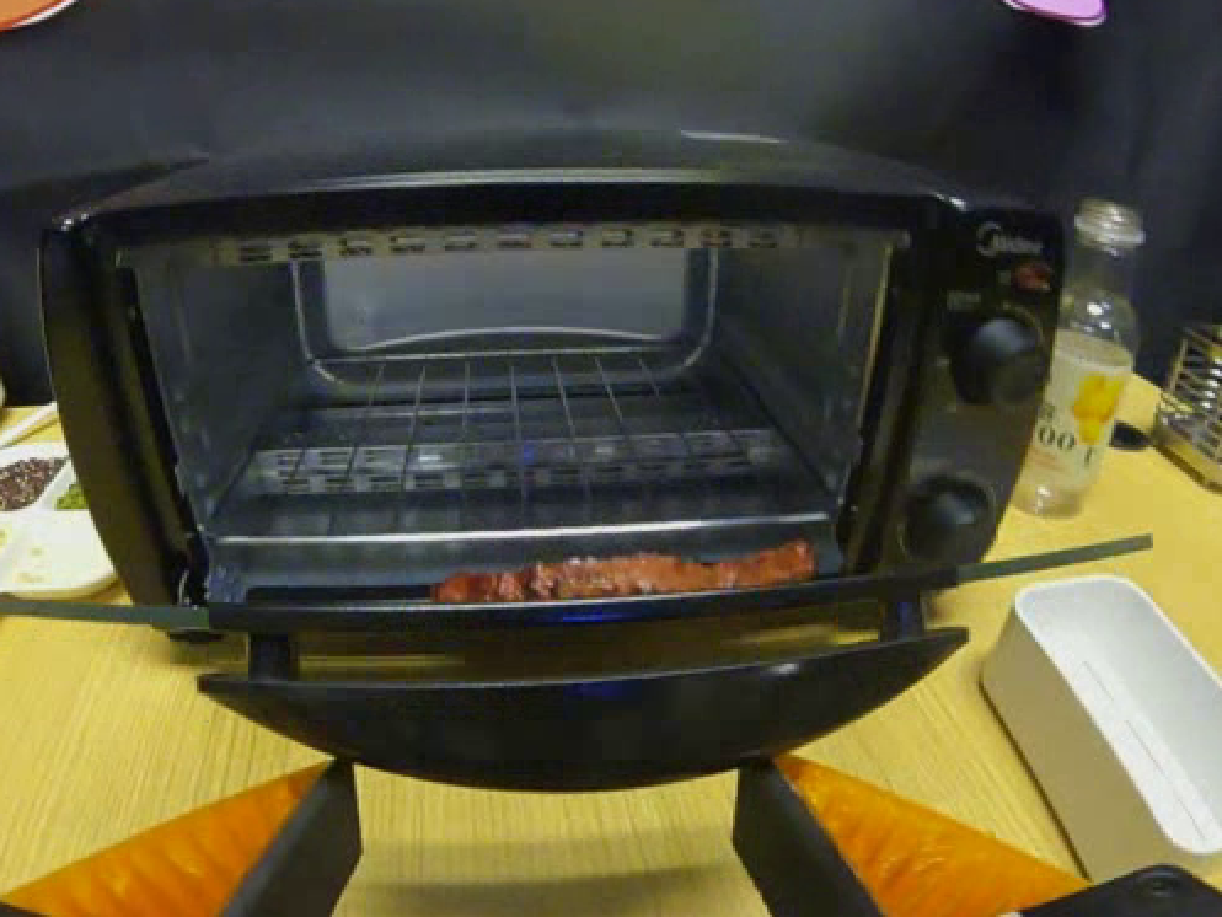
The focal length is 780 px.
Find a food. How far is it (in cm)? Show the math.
Location: (645, 576)
Endpoints: (433, 591), (815, 561)
Size in pixels = √((815 - 433)² + (591 - 561)²) = 383 px
Real size ≈ 13.6 cm
Depth = focal length · real size / size in pixels = 780 · 13.6 / 383 = 27.7 cm
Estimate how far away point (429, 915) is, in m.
0.183
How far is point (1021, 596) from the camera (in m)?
0.244
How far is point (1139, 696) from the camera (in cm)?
22.1
